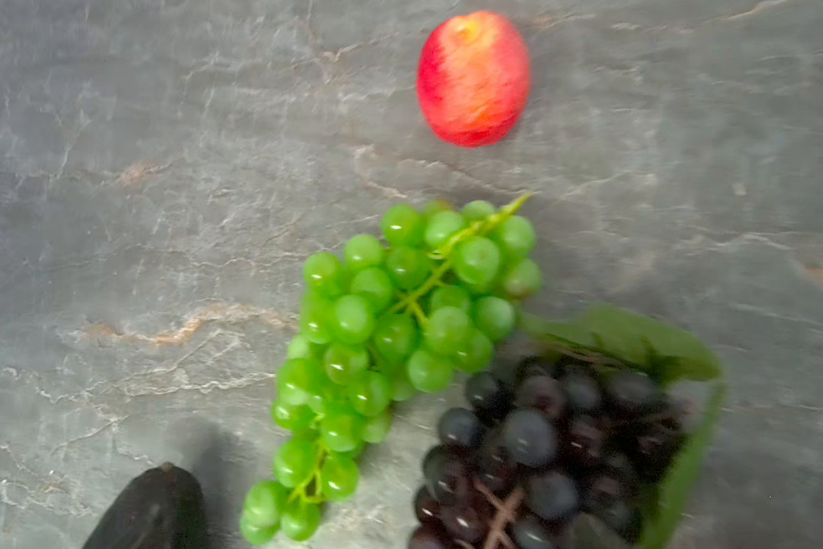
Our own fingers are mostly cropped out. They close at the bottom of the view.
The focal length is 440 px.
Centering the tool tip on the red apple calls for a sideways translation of 53 millimeters right.
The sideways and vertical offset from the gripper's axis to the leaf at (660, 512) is 101 millimeters right and 40 millimeters down.
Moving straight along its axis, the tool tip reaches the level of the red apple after 160 millimeters.
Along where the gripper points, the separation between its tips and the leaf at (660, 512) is 37 millimeters.
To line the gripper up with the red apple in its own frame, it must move 89 millimeters up.
